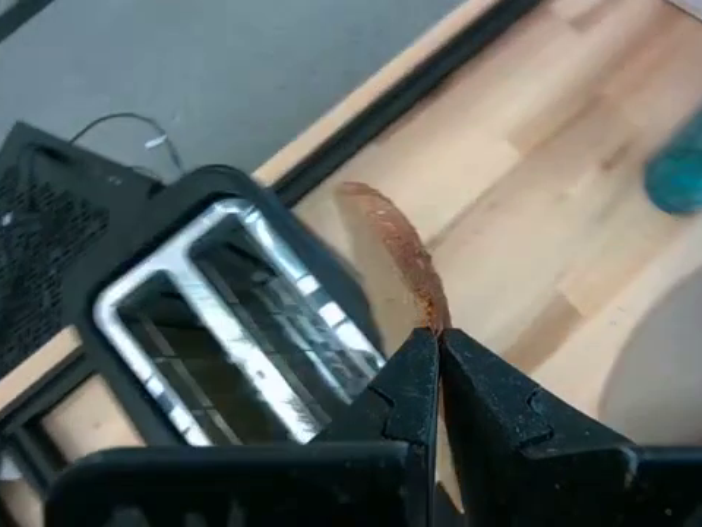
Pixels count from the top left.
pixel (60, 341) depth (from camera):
0.398 m
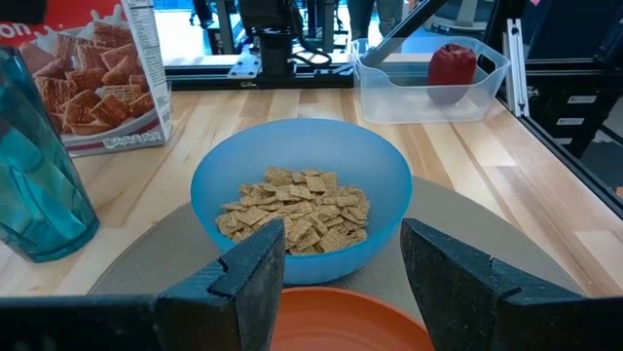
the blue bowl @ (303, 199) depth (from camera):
0.281 m
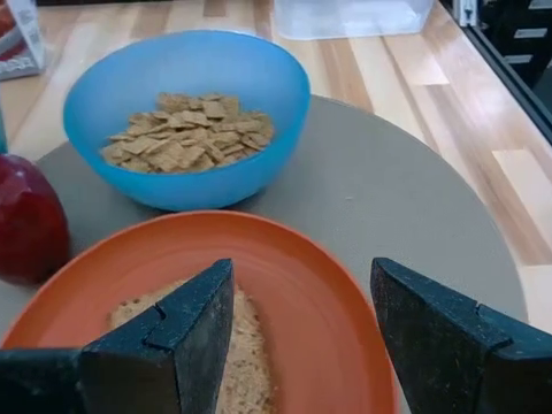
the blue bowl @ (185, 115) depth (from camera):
0.297 m
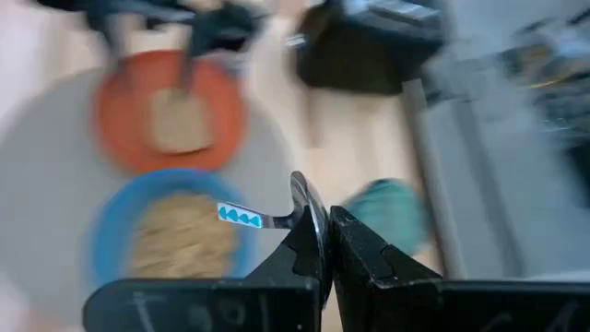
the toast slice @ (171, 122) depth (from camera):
0.425 m
